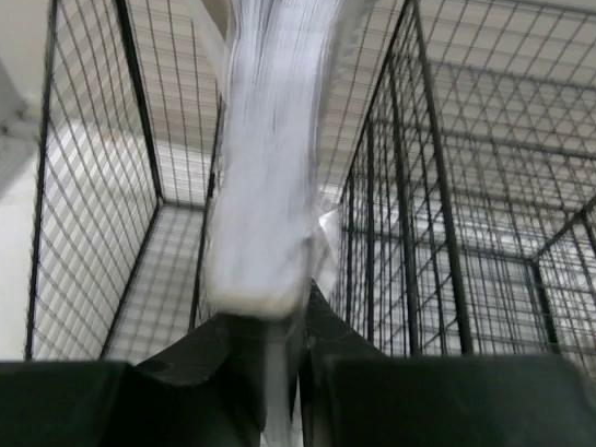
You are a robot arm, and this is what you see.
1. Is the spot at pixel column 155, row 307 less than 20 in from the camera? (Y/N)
Y
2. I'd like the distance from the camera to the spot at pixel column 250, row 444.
96 mm
